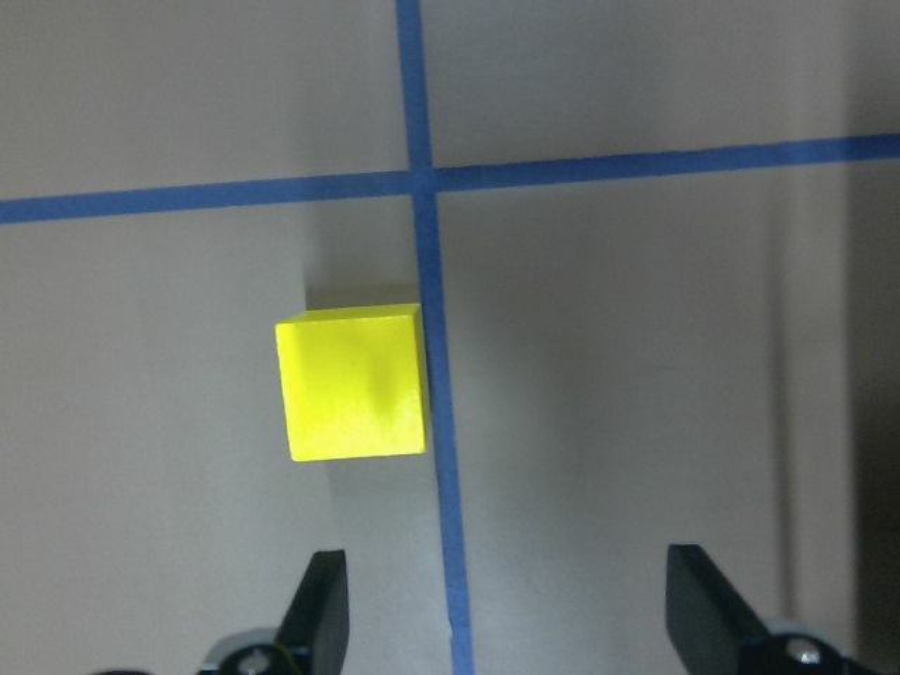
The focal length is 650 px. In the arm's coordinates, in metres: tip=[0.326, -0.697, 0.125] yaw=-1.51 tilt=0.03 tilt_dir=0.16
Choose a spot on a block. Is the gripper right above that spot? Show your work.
Block: pixel (352, 362)
Spot straight below the gripper: (485, 445)
Offset right in the picture ≈ -0.048 m
Offset up in the picture ≈ 0.044 m
Picture right, in the arm's axes = (cos(yaw), sin(yaw)) = (cos(-1.51), sin(-1.51)) = (0.061, -0.998)
Picture up, in the arm's axes = (-sin(yaw), cos(yaw)) = (0.998, 0.061)
Move = offset right · picture right + offset up · picture up = -0.048 · (0.061, -0.998) + 0.044 · (0.998, 0.061) = (0.041, 0.051) m
New position = tip + move = (0.326, -0.697) + (0.041, 0.051) = (0.367, -0.646) m
Distance to move = √(0.041² + 0.051²) = 0.065 m
Lined up (within 0.02 m)? 0.065 ≥ 0.02, so no
